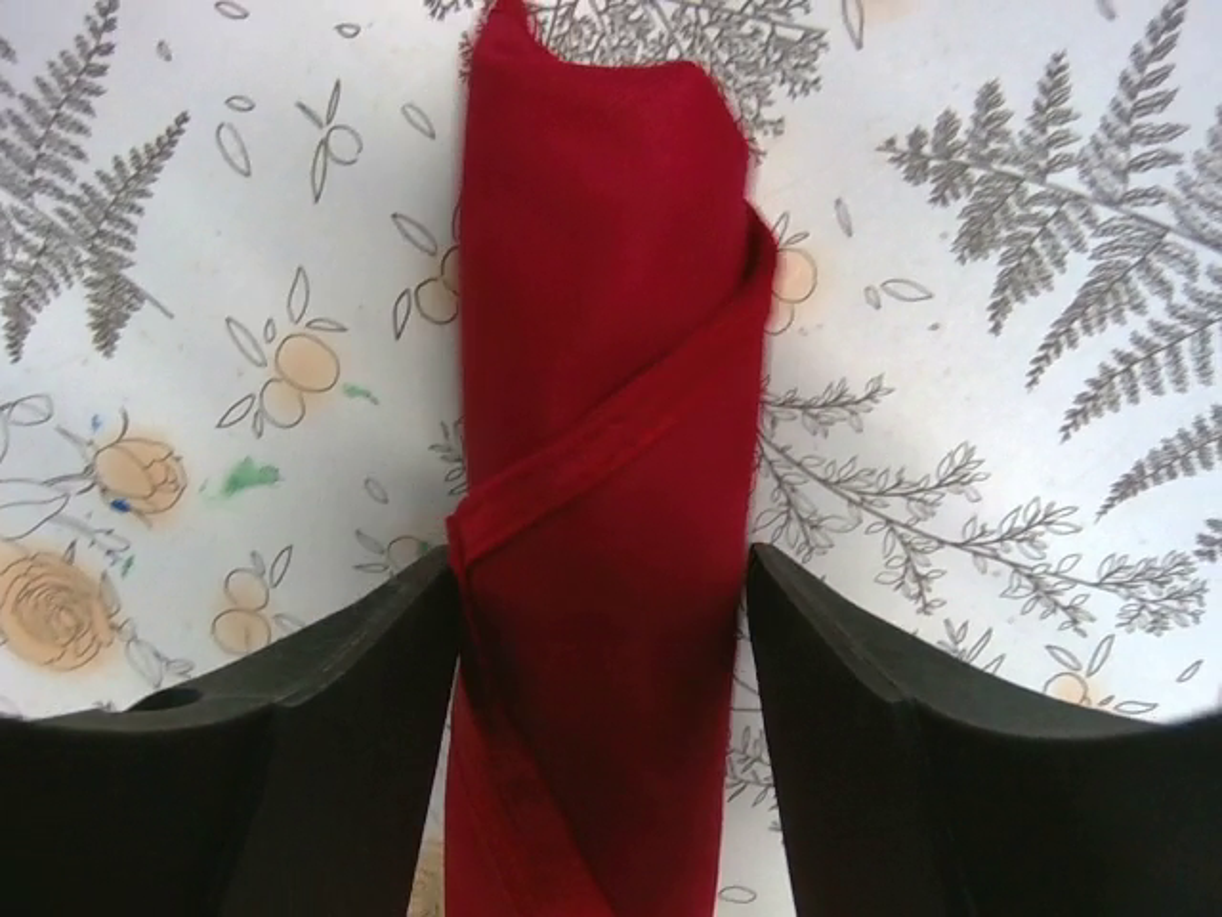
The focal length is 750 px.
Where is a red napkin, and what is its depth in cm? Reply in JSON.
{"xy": [617, 266], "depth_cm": 11.8}
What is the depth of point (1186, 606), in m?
0.151
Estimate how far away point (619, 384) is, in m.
0.121
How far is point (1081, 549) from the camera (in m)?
0.149
